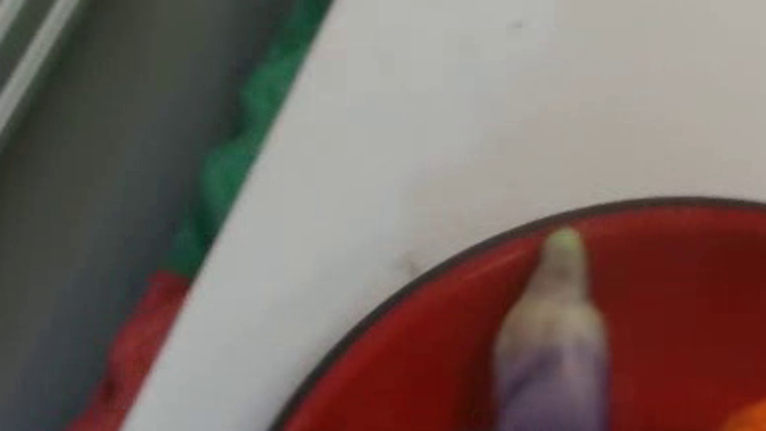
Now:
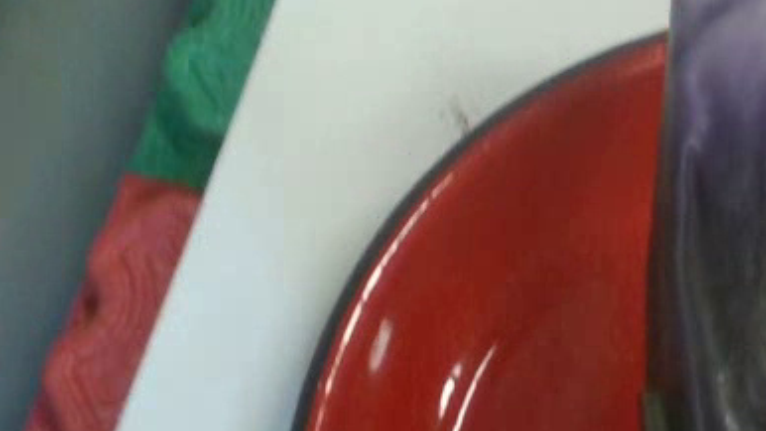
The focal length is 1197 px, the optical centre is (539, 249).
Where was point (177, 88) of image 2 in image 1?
[209, 196]
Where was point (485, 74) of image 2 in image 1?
[445, 228]
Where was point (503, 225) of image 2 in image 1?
[436, 372]
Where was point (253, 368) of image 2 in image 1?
out of view
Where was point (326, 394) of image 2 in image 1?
out of view
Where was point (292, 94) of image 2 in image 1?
[270, 234]
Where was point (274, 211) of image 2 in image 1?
[240, 340]
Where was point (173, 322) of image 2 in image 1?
out of view
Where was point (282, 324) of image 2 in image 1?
out of view
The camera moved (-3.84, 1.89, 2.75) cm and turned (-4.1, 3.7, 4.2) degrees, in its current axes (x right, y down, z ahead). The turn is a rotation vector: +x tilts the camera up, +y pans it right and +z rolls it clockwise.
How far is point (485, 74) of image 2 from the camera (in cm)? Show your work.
In image 1: (445, 228)
Lens distortion: small
Without the rotation = (445, 228) rotated by (4.1, -3.7, -4.2) degrees = (362, 152)
Disparity in x = 362 - 485 = -123 px
Pixels from centre = 362 - 539 = -177 px
Depth = (focal length · move right - pixels from centre · move ahead) / disparity = (1197 · (-3.84) - (-177) · 2.75) / (-123) = (-4596.48 - (-486.75)) / (-123) = -4109.73 / (-123) = 33.4 cm
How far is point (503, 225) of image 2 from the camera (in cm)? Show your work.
In image 1: (436, 372)
Lens distortion: small
Without the rotation = (436, 372) rotated by (4.1, -3.7, -4.2) degrees = (365, 297)
Disparity in x = 365 - 503 = -138 px
Pixels from centre = 365 - 539 = -174 px
Depth = (focal length · move right - pixels from centre · move ahead) / disparity = (1197 · (-3.84) - (-174) · 2.75) / (-138) = (-4596.48 - (-478.5)) / (-138) = -4117.98 / (-138) = 29.8 cm
